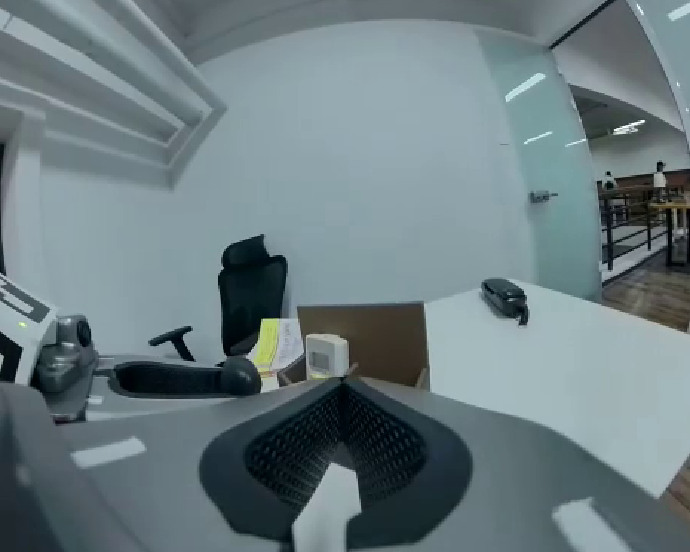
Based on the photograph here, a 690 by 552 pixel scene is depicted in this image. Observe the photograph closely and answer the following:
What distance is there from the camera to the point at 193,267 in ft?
4.317

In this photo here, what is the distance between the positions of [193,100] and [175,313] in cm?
142.5

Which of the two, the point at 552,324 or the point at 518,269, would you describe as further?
the point at 518,269

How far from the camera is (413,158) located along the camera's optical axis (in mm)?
1202

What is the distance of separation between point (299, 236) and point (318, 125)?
0.683 meters

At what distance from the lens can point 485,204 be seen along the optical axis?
4.071ft

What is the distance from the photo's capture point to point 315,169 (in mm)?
1214

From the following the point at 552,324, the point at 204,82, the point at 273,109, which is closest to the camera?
the point at 552,324

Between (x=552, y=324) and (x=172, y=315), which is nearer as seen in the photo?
(x=552, y=324)

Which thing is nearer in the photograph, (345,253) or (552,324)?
(552,324)

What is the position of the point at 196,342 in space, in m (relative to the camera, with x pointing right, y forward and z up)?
(-1.001, 1.328, -0.451)

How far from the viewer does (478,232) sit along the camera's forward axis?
1.265 meters

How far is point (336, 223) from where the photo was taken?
49.50 inches

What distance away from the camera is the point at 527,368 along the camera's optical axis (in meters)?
0.256

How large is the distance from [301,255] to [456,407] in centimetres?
126.3

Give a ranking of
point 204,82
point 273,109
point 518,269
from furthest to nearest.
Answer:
point 518,269, point 273,109, point 204,82

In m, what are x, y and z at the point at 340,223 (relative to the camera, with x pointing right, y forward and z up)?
(-0.026, 1.257, 0.302)

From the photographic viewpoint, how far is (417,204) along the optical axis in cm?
124.2

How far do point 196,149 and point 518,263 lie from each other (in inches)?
90.18

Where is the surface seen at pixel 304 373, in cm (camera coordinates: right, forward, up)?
(-4.9, 26.2, -12.0)

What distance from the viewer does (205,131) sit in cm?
117.9

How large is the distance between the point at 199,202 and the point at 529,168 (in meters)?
2.236

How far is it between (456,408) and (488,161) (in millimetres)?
1644
